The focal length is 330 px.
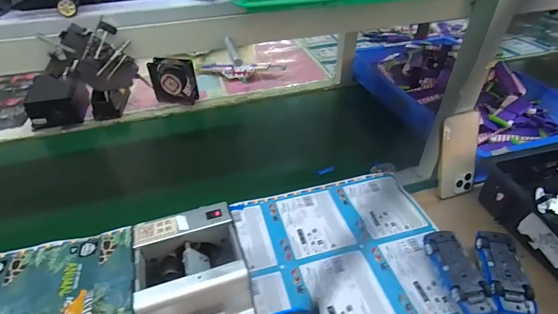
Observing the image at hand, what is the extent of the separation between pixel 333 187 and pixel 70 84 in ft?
2.431

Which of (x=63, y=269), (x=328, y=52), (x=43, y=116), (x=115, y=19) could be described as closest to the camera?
(x=115, y=19)

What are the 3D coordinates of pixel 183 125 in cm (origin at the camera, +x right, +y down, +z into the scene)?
(-27.1, -8.9, 93.2)

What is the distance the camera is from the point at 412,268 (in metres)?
0.532

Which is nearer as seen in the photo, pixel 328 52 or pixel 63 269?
pixel 63 269

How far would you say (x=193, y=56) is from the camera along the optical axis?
117.3cm

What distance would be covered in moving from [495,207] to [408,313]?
0.272 metres

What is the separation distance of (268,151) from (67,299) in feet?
2.113

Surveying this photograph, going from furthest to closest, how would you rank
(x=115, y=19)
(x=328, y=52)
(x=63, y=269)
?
(x=328, y=52), (x=63, y=269), (x=115, y=19)

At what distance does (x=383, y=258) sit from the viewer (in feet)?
1.792

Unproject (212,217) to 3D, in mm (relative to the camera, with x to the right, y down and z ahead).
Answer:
(-87, 79, 433)

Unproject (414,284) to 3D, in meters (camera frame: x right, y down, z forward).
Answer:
(0.209, 0.197, 0.510)

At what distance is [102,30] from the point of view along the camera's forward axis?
0.375 meters

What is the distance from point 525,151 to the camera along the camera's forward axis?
2.020 ft

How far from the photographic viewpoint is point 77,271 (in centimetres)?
54.3

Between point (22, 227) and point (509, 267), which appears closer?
point (509, 267)

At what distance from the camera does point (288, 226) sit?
0.602 metres

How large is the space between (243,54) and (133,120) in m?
0.455

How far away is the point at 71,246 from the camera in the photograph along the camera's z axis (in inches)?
22.70

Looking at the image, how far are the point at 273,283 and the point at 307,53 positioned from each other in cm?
89.8

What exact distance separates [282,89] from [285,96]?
0.112ft

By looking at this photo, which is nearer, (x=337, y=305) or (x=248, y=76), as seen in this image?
(x=337, y=305)

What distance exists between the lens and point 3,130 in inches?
34.55
